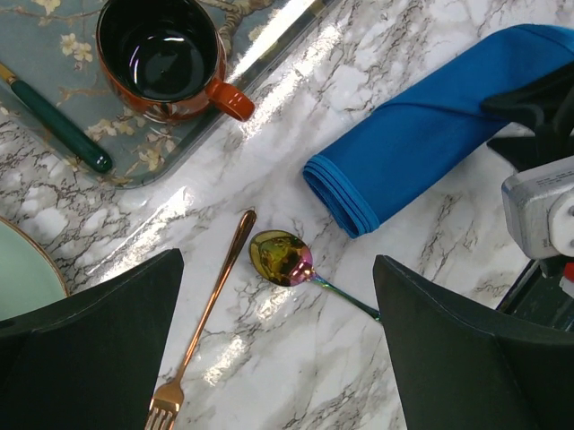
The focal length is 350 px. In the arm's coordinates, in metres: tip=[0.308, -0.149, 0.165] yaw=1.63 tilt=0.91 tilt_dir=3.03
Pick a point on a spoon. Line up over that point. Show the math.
Spoon: at (280, 255)
Spot straight below the gripper: (246, 245)
Error right in the picture ≈ 0.023 m
Error up in the picture ≈ -0.006 m
Picture right, in the arm's axes = (cos(yaw), sin(yaw)) = (cos(1.63), sin(1.63)) = (-0.059, 0.998)
Picture up, in the arm's axes = (-sin(yaw), cos(yaw)) = (-0.998, -0.059)
Move = error right * picture right + error up * picture up = 0.023 * (-0.059, 0.998) + (-0.006) * (-0.998, -0.059) = (0.005, 0.023) m
Goal = tip + move = (0.308, -0.149) + (0.005, 0.023) = (0.313, -0.126) m
Length of the move = sqrt(0.005^2 + 0.023^2) = 0.024 m
Already lined up (within 0.02 m)? 0.024 >= 0.02, so no
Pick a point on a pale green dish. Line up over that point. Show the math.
Pale green dish: at (32, 284)
Spot straight below the gripper: (246, 245)
Error right in the picture ≈ -0.153 m
Error up in the picture ≈ -0.024 m
Picture right, in the arm's axes = (cos(yaw), sin(yaw)) = (cos(1.63), sin(1.63)) = (-0.059, 0.998)
Picture up, in the arm's axes = (-sin(yaw), cos(yaw)) = (-0.998, -0.059)
Move = error right * picture right + error up * picture up = -0.153 * (-0.059, 0.998) + (-0.024) * (-0.998, -0.059) = (0.033, -0.151) m
Goal = tip + move = (0.308, -0.149) + (0.033, -0.151) = (0.341, -0.300) m
Length of the move = sqrt(0.033^2 + (-0.151)^2) = 0.155 m
Already lined up (within 0.02 m)? 0.155 >= 0.02, so no
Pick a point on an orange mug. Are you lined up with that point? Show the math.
Orange mug: at (160, 47)
Spot straight below the gripper: (246, 245)
Error right in the picture ≈ -0.064 m
Error up in the picture ≈ 0.148 m
Picture right, in the arm's axes = (cos(yaw), sin(yaw)) = (cos(1.63), sin(1.63)) = (-0.059, 0.998)
Picture up, in the arm's axes = (-sin(yaw), cos(yaw)) = (-0.998, -0.059)
Move = error right * picture right + error up * picture up = -0.064 * (-0.059, 0.998) + 0.148 * (-0.998, -0.059) = (-0.144, -0.073) m
Goal = tip + move = (0.308, -0.149) + (-0.144, -0.073) = (0.164, -0.222) m
Length of the move = sqrt((-0.144)^2 + (-0.073)^2) = 0.161 m
Lined up (within 0.02 m)? 0.161 >= 0.02, so no
